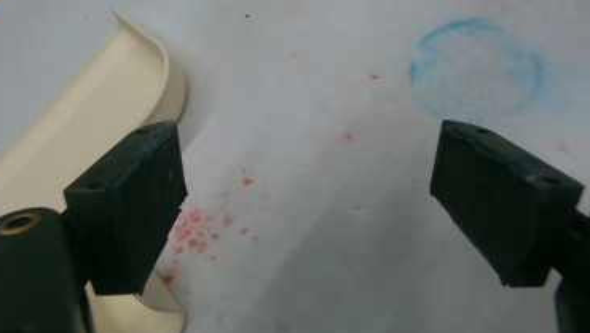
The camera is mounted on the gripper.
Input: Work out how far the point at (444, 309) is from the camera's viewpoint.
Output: Around 10.6 centimetres.
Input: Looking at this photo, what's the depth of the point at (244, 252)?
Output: Around 13.4 centimetres.
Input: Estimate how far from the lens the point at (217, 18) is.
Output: Around 19.5 centimetres.
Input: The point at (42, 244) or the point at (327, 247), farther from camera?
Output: The point at (327, 247).
